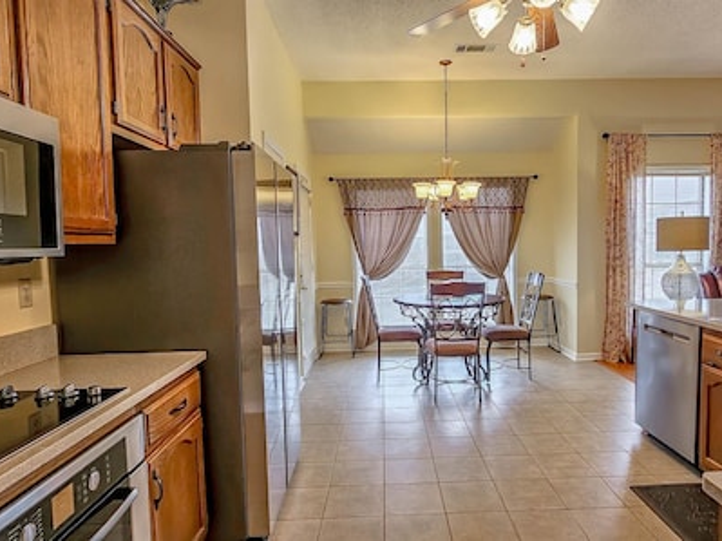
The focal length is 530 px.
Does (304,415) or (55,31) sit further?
(304,415)

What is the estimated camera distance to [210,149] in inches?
84.4

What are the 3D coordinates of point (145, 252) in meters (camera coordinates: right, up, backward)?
(-0.85, 0.07, -2.17)

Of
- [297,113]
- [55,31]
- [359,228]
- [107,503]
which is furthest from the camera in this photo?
[359,228]

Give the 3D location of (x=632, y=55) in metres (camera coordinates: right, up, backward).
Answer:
(2.44, 1.94, -4.62)

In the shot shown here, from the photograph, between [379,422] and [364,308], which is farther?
[364,308]

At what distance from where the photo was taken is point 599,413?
3.87 meters

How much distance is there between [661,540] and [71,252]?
275 cm

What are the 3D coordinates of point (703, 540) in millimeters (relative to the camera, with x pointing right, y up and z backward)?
(1491, -1175, -2219)

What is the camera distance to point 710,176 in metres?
5.39

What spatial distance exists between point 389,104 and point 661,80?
2.82 metres

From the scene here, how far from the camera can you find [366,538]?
2366mm

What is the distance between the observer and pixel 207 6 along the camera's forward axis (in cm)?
312

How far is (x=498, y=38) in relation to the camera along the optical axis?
14.2 feet

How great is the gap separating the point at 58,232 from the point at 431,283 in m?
4.23

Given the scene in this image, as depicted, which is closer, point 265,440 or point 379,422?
point 265,440

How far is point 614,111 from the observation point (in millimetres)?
5364

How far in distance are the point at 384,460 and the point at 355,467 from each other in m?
0.19

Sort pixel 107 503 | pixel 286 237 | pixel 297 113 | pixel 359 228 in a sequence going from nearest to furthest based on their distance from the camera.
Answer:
pixel 107 503 < pixel 286 237 < pixel 297 113 < pixel 359 228

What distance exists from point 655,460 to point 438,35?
3.41 meters

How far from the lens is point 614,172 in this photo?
5322 mm

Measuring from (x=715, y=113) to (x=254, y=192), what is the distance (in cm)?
536

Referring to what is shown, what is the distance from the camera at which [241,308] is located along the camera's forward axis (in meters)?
2.19
